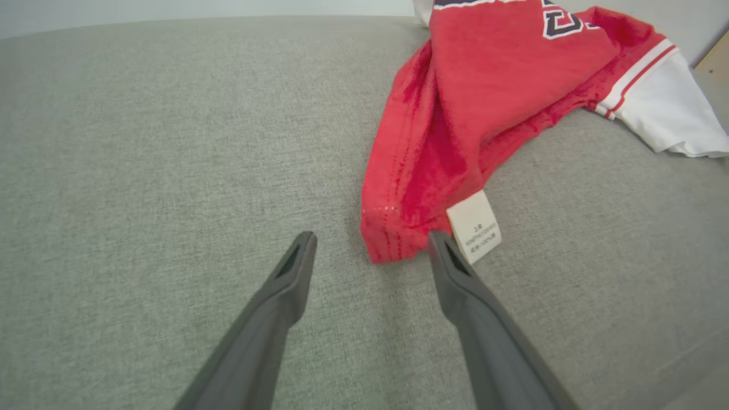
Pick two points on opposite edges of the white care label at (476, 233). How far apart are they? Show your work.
True size: about 3.0 cm
Edges: (462, 200), (485, 254)
Apparent size = sqrt((485 - 462)^2 + (254 - 200)^2) = 59 px
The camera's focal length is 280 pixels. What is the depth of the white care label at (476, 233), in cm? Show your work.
Depth = focal length * true size / apparent size = 280 * 3.0 / 59 = 14.2 cm
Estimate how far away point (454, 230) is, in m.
0.13
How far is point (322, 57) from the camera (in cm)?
23.9
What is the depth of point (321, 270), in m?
0.13
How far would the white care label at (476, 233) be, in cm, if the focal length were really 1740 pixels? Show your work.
Depth = focal length * true size / apparent size = 1740 * 3.0 / 59 = 88.5 cm
